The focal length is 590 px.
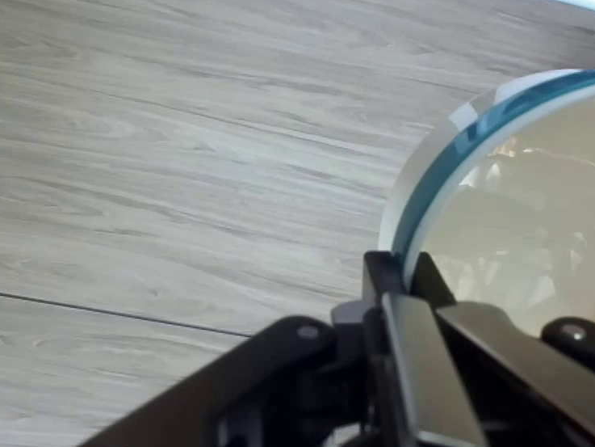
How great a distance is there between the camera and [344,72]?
4.478ft

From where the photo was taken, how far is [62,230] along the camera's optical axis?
1310mm

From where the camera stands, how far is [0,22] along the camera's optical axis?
125.8 cm

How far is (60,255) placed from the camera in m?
1.315

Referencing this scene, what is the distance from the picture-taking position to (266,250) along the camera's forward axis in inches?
54.04

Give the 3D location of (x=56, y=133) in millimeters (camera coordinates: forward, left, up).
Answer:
(1290, 530, 197)

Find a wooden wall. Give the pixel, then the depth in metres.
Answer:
[97,141], 1.302 metres

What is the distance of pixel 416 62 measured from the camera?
1.390 meters

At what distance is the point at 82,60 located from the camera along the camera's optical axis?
128.4cm

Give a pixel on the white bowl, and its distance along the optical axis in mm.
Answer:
(549, 188), 186 mm

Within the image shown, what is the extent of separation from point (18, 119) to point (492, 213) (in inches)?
51.13

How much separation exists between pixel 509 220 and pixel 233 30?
1.229 metres

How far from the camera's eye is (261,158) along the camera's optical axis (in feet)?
4.436

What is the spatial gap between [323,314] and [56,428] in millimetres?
657

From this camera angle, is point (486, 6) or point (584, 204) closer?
point (584, 204)

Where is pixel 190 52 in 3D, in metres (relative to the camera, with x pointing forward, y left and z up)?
(1.311, 0.240, 0.383)

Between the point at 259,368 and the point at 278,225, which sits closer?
the point at 259,368

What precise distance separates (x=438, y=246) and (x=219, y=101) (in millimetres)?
1197

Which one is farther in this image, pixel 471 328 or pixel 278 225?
pixel 278 225
